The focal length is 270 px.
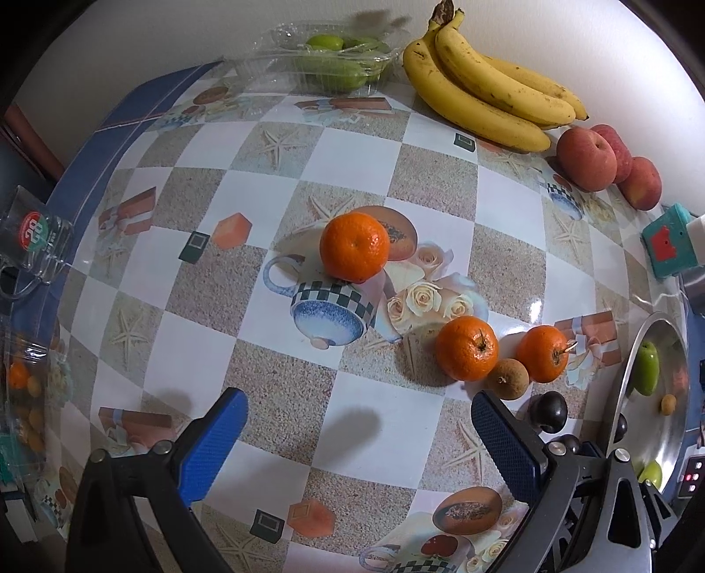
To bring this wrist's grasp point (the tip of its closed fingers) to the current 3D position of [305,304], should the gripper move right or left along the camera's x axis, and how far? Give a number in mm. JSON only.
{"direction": "left", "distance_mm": 32}

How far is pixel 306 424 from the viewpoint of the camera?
0.147 m

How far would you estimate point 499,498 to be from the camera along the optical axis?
136 mm

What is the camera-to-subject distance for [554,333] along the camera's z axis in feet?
0.442

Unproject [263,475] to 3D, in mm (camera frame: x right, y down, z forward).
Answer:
(-58, 103, 138)

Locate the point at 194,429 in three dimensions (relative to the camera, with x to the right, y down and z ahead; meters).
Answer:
(-0.055, 0.040, 0.073)

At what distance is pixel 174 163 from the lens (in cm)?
18.7

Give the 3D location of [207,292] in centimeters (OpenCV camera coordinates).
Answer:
(-10.2, -1.2, 16.5)

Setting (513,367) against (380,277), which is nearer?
(513,367)

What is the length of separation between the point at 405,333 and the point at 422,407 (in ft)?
0.151

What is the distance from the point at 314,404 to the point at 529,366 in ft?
0.434

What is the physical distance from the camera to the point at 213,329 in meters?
0.159

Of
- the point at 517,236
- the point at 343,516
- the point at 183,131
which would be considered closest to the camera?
the point at 343,516

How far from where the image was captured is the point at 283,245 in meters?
0.173

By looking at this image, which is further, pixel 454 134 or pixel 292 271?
pixel 454 134

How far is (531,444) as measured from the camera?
0.066 metres

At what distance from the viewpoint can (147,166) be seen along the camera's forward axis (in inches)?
7.39

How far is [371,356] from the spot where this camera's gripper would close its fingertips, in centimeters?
3.0

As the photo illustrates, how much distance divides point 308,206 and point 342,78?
6.06 inches

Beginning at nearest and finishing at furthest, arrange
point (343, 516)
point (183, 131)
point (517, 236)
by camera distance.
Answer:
point (343, 516) → point (517, 236) → point (183, 131)

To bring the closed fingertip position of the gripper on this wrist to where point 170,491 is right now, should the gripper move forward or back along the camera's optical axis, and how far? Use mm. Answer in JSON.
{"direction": "back", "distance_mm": 85}

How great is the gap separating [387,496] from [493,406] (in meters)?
0.096

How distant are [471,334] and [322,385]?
0.089 meters

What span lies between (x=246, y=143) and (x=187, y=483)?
24.5cm

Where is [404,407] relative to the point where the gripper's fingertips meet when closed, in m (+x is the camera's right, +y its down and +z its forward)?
(0.028, 0.022, 0.021)

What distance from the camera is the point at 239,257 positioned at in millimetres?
171

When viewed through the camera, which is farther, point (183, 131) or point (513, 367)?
point (183, 131)
